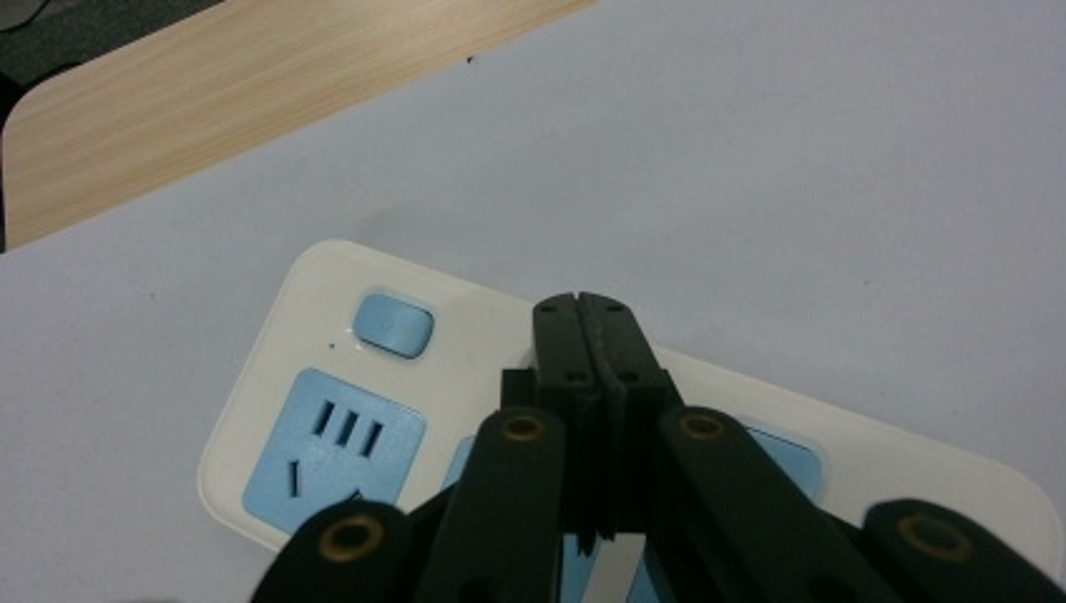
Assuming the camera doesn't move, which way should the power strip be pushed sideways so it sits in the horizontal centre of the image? right
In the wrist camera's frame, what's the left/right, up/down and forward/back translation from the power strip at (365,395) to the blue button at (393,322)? 0.6 cm to the right; 1.6 cm up; 0.2 cm forward
